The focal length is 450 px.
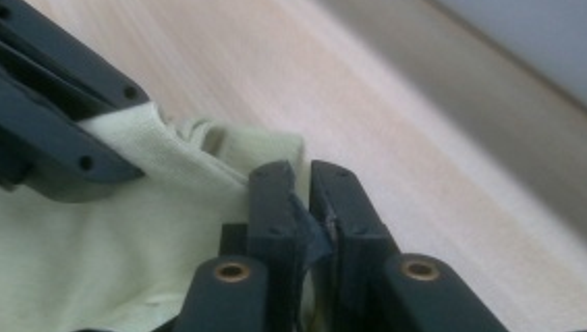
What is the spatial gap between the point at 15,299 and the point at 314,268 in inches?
3.35

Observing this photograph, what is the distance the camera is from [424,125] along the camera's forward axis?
14.6 cm

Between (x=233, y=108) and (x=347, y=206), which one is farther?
(x=233, y=108)

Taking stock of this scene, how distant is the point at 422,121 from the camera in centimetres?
14.7

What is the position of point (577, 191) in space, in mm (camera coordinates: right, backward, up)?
(77, -129, -7)

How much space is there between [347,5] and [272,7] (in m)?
0.030

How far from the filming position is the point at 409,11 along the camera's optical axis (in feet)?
0.570

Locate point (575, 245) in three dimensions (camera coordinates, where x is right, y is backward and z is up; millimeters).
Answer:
(72, -122, -21)

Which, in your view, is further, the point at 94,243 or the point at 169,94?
the point at 169,94

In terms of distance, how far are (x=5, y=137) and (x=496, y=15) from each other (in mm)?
141

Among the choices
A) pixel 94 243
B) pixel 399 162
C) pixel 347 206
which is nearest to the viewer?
pixel 347 206

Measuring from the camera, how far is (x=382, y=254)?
68mm

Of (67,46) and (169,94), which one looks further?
(169,94)

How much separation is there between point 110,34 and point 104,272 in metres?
0.124

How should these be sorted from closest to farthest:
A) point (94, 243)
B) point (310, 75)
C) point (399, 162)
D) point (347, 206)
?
1. point (347, 206)
2. point (94, 243)
3. point (399, 162)
4. point (310, 75)

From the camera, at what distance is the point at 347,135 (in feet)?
0.483

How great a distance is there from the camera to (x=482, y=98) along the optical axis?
0.489 feet

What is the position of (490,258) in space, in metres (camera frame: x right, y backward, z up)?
(0.051, -0.122, -0.024)

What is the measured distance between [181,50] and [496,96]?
0.116 meters

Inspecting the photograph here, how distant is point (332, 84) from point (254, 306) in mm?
116

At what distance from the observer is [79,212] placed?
11.1cm

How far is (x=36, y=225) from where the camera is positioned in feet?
0.372

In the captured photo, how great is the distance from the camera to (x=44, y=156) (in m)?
0.074
